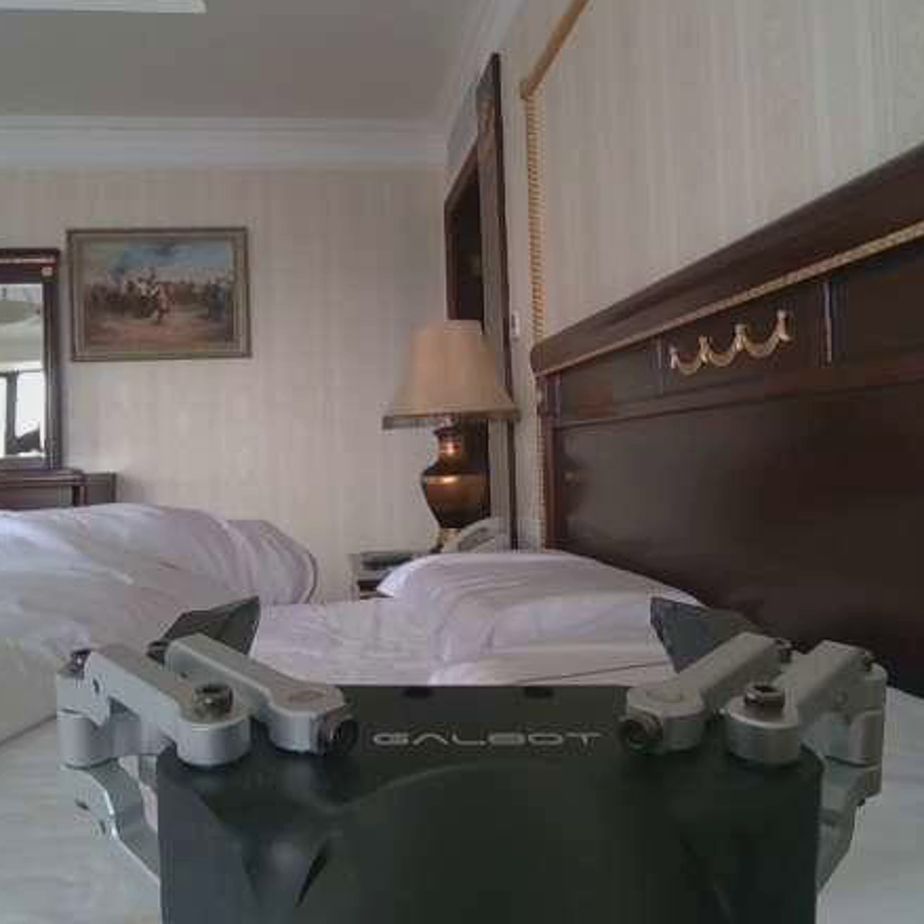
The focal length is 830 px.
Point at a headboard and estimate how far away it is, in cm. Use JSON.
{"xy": [832, 430], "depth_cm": 97.1}
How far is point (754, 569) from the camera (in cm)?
116.1
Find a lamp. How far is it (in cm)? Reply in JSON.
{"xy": [453, 386], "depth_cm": 247.5}
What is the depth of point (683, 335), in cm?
133.1
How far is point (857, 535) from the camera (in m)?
0.932
